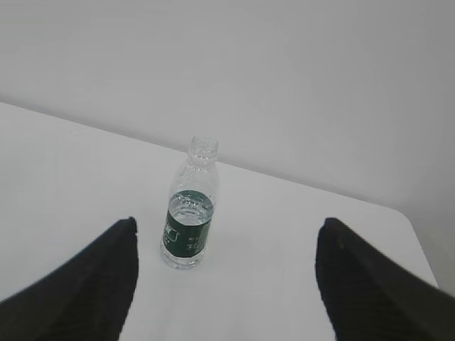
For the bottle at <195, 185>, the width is 5.3 cm.
